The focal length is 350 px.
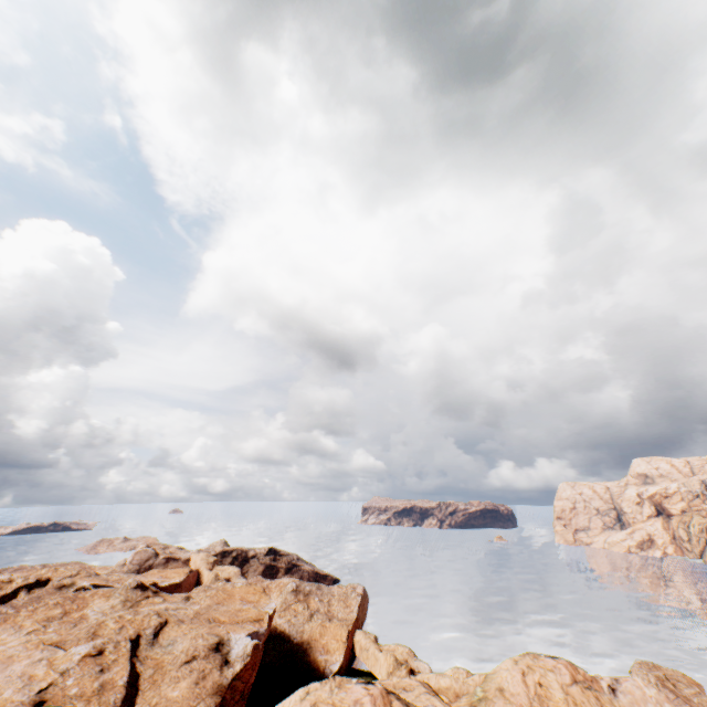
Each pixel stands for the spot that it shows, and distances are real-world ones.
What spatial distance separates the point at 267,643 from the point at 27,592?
40.9 metres

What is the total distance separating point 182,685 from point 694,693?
6550cm

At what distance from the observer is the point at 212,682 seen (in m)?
30.9

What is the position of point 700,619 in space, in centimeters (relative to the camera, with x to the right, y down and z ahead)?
(7383, 5646, 7512)

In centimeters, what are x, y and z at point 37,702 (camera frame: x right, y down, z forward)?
(-2490, 2742, 2781)

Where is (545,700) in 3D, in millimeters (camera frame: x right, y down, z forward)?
(17774, 32218, 32781)

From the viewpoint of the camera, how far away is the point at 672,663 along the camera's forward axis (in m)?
56.6

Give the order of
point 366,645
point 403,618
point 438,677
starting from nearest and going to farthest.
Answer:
point 438,677, point 366,645, point 403,618

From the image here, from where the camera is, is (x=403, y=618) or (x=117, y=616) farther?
(x=403, y=618)

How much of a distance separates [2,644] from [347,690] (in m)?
36.4

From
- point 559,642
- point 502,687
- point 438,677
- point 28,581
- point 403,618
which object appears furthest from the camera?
point 403,618

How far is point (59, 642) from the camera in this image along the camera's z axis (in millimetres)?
37875

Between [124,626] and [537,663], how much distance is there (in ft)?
143

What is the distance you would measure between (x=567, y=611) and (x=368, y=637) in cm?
5465

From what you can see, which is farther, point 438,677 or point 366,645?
point 366,645

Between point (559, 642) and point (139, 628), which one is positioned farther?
point (559, 642)

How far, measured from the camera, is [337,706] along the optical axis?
22812 millimetres

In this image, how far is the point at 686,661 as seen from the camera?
5738 centimetres

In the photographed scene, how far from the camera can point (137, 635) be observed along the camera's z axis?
37062 millimetres

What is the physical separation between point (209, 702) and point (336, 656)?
27.8 meters

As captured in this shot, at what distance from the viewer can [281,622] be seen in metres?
59.3

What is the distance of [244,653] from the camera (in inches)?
1332

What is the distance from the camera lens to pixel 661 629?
69.9 meters
